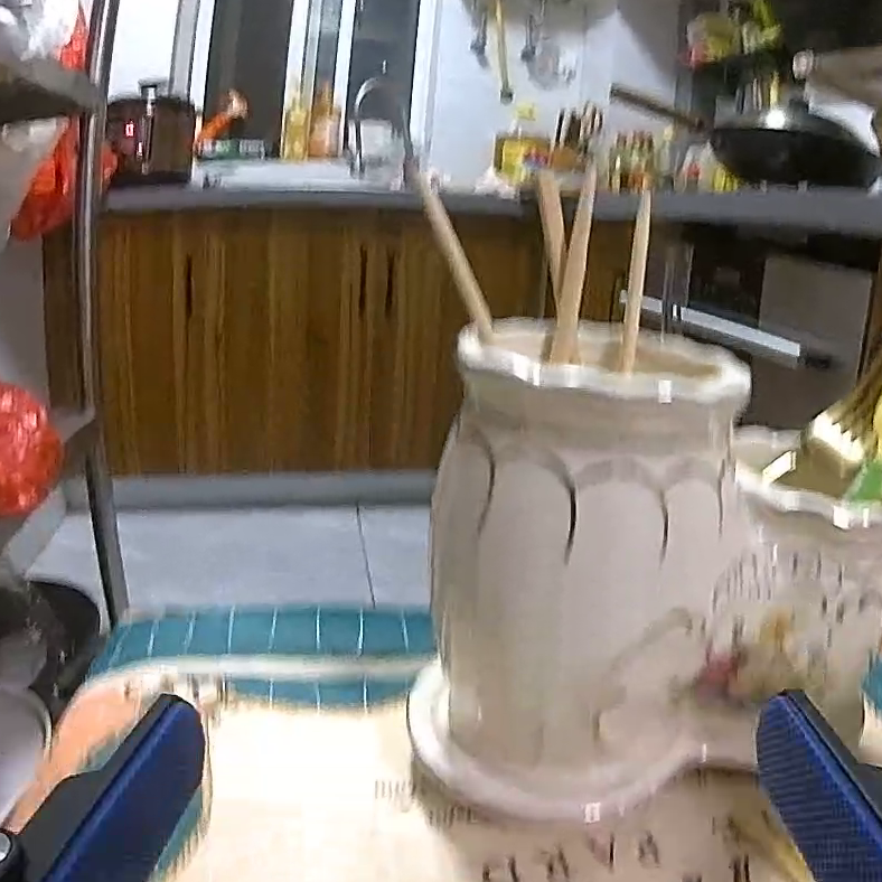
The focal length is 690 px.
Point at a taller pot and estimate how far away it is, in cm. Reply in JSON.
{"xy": [584, 498], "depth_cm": 16.6}
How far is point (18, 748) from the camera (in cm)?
55.7
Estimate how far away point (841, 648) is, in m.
0.200
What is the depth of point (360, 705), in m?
0.265
